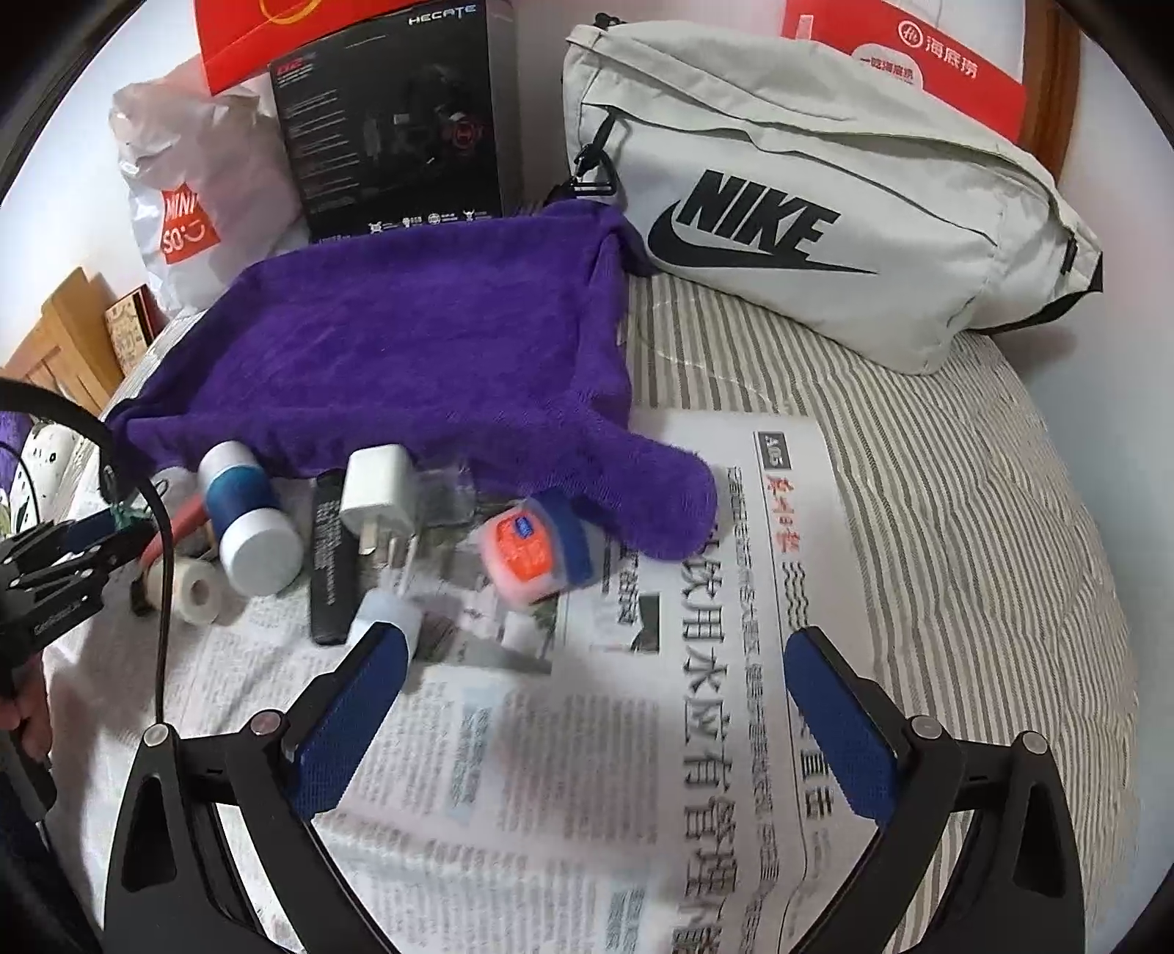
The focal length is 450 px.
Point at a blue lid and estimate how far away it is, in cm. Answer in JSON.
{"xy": [577, 555], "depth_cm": 15.1}
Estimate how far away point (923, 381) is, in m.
0.24
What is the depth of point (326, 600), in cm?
14.5
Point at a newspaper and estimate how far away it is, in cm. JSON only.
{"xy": [601, 770], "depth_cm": 12.2}
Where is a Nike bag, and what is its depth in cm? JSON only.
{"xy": [789, 177], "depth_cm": 18.7}
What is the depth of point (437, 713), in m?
0.13
